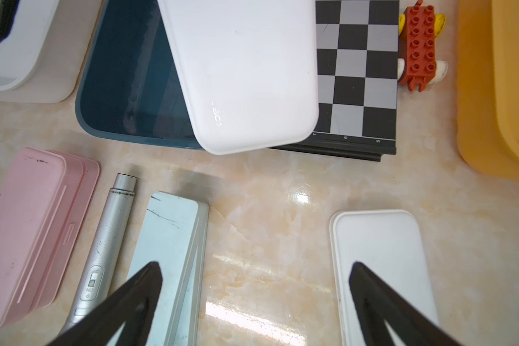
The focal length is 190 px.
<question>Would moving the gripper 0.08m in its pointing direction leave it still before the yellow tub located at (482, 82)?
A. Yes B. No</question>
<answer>A</answer>
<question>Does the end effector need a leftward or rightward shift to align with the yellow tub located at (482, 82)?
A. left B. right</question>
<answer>B</answer>
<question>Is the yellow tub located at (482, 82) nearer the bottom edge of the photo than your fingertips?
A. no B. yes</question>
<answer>A</answer>
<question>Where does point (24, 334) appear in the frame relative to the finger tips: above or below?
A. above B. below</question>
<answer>B</answer>
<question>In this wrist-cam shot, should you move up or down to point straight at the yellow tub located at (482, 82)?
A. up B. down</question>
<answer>A</answer>
